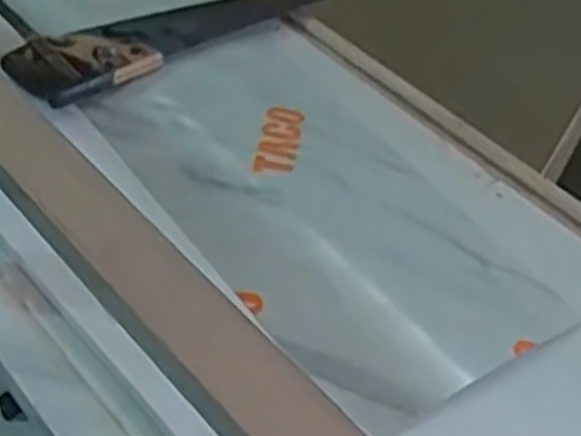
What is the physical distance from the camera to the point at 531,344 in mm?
866

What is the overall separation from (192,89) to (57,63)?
0.533 feet

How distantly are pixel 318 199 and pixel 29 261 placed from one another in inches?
12.21

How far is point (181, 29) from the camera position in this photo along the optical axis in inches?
46.32

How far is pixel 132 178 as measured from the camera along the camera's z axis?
100.6cm

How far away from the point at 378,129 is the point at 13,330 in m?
0.47

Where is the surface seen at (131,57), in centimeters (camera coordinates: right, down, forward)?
(-19.0, -19.2, 109.3)

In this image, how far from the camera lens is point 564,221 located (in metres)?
1.01

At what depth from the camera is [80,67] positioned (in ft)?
3.52

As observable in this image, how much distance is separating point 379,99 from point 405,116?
0.04 meters

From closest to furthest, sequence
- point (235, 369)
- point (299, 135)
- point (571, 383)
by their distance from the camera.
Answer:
point (235, 369)
point (571, 383)
point (299, 135)

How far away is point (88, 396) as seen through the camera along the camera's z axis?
80.7 cm

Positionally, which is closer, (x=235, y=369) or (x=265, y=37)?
(x=235, y=369)

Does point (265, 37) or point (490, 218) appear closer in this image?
point (490, 218)

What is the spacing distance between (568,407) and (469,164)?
0.33 meters

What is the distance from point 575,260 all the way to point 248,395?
590mm

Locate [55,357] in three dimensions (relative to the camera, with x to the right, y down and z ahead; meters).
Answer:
(-0.213, 0.126, 0.817)

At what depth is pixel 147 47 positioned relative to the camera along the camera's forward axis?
1.11 metres

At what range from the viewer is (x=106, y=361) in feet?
2.76

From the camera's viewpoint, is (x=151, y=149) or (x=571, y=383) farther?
(x=151, y=149)

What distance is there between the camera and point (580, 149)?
1886 mm

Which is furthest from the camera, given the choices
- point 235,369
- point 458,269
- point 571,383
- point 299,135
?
point 299,135

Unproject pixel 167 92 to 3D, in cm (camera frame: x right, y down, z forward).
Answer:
(-14.4, -14.6, 107.1)
